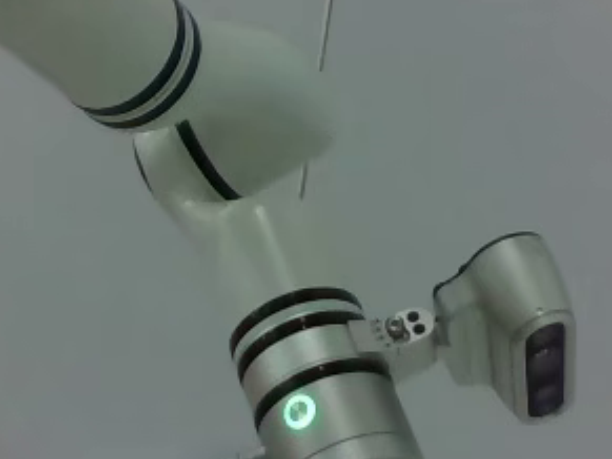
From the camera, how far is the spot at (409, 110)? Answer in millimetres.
743 mm.
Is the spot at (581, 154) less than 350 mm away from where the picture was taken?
No.
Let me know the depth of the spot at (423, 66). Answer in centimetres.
74.2 cm.
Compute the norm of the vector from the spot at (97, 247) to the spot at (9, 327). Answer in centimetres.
7.0 cm.
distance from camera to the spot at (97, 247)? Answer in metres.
0.736 m.
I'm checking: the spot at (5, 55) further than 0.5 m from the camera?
Yes.
